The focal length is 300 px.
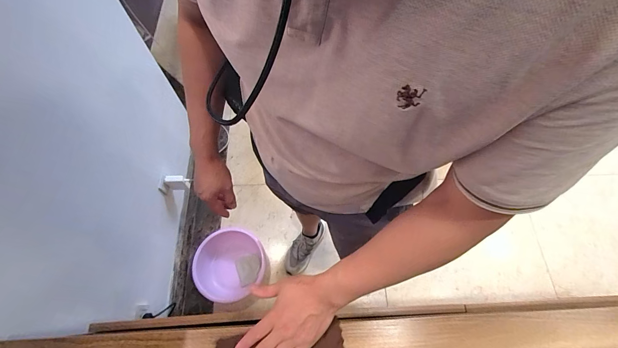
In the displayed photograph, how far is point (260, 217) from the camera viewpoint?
142.5 cm

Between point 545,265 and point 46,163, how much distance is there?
1.835m

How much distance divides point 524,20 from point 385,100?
0.098 metres

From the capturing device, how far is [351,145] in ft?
1.049

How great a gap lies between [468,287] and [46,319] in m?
1.450

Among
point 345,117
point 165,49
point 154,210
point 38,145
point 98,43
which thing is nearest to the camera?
point 345,117

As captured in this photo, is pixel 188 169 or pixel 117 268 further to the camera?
pixel 188 169

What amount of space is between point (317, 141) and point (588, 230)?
1710mm

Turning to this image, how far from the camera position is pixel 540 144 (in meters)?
0.227

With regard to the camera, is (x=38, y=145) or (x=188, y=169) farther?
(x=188, y=169)

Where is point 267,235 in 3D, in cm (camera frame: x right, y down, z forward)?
(-19.1, 28.3, 139.2)

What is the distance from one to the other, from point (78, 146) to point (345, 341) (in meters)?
0.910

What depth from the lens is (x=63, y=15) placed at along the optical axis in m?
0.799

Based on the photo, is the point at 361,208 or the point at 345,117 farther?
the point at 361,208

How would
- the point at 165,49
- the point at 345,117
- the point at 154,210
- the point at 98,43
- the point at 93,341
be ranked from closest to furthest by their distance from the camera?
the point at 345,117 → the point at 93,341 → the point at 98,43 → the point at 154,210 → the point at 165,49

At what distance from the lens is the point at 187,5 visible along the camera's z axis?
0.438m

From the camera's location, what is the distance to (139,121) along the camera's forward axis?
1.122m

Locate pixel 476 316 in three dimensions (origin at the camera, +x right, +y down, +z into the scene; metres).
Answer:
(0.280, 0.238, 0.503)

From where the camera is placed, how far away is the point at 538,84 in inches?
7.52

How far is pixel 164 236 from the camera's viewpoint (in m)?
1.189

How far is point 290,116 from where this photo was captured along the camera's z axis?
32.1 centimetres

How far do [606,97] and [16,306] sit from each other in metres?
1.004

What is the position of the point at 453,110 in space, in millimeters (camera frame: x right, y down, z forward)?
(110, -48, 229)
